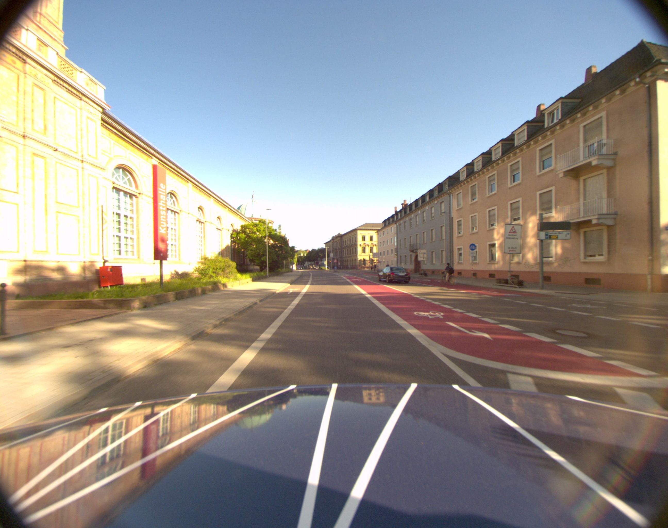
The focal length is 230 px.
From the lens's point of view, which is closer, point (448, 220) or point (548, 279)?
point (548, 279)

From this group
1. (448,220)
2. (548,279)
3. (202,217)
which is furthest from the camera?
(448,220)

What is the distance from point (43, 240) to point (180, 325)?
841 centimetres

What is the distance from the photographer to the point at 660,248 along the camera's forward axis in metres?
11.8

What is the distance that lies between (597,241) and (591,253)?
0.79m

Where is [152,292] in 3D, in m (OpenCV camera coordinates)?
(-7.93, 1.13, 10.16)

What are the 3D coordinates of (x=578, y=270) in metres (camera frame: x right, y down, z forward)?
(16.10, 0.28, 15.50)

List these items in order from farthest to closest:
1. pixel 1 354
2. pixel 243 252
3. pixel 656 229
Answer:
pixel 243 252
pixel 656 229
pixel 1 354

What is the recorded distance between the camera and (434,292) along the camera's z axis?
43.7 ft

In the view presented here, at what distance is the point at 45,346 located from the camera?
4.80 metres

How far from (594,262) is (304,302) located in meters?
18.0

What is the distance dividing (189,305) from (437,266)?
3271 centimetres

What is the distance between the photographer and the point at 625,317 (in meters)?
6.97

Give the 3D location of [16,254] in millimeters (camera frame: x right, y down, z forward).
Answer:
(-11802, -432, 8671)

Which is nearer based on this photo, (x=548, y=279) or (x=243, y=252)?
(x=548, y=279)

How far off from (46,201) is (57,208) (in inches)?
20.5

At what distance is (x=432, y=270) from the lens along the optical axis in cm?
3620

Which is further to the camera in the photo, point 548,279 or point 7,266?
point 548,279

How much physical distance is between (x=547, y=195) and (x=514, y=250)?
616cm

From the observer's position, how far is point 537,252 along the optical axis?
18.4m

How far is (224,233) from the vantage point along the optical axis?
100 ft

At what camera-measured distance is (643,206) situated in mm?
12295

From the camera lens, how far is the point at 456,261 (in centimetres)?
2965
